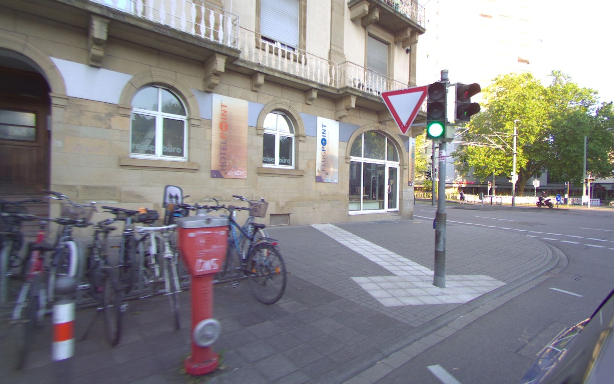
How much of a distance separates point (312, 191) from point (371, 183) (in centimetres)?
806

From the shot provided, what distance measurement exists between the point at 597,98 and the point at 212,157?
63357mm

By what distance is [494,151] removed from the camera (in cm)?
5184

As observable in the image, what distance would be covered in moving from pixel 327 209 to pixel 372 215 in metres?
2.54

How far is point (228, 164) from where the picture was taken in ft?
29.3

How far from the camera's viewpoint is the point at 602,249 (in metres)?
8.37

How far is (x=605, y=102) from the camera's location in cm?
4669

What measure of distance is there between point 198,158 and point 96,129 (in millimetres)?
2335

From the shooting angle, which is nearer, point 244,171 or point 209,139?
point 209,139

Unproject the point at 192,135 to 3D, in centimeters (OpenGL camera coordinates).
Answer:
(-287, 132, -828)

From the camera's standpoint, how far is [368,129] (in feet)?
43.2

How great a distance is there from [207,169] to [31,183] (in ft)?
15.2

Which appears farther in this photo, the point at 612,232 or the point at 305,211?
the point at 612,232

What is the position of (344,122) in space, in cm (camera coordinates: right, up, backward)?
(157, 239, -1192)

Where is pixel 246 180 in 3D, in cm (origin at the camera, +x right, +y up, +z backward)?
(-165, 22, -933)

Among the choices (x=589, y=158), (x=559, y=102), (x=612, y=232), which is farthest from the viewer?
(x=559, y=102)

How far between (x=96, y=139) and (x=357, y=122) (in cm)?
873

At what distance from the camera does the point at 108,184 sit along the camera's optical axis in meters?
7.11

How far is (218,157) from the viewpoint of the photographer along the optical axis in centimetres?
875

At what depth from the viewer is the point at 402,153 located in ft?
47.7

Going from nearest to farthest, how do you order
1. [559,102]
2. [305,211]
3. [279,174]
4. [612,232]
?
[279,174] < [305,211] < [612,232] < [559,102]

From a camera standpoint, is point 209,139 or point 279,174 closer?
point 209,139

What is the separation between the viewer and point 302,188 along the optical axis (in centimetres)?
1067
